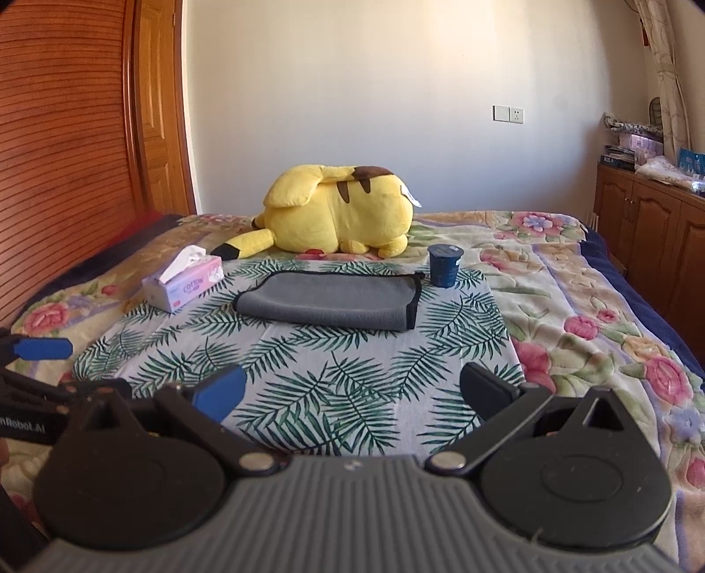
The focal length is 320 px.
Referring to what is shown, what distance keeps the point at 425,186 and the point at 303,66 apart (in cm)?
94.7

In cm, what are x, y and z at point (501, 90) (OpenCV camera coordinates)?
(75.8, -102.0, 133.1)

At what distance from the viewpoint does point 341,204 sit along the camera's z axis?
0.772 m

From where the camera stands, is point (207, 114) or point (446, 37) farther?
point (207, 114)

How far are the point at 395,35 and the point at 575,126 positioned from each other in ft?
3.515

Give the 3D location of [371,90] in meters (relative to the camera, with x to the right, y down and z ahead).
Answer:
(0.089, -1.026, 1.470)

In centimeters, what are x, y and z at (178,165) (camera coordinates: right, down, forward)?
(-108.0, -75.6, 169.4)

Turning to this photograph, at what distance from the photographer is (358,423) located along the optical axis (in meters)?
0.312

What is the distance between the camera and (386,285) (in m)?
0.576

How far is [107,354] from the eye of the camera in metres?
0.407

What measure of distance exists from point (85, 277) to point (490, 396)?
0.891 metres

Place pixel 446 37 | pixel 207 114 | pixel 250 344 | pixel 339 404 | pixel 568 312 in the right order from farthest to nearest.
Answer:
pixel 207 114
pixel 446 37
pixel 568 312
pixel 250 344
pixel 339 404

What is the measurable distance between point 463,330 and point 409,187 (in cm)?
136.7

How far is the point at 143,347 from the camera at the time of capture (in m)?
0.429

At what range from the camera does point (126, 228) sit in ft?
2.819

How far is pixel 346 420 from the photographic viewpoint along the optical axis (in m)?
0.315

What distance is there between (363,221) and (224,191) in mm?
1469

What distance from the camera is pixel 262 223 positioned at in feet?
3.165

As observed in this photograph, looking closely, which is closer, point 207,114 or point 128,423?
point 128,423

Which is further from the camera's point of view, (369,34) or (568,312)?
(369,34)

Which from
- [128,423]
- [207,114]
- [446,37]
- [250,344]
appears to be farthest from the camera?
[207,114]

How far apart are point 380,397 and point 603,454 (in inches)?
12.33

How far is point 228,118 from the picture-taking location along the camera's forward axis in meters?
1.653
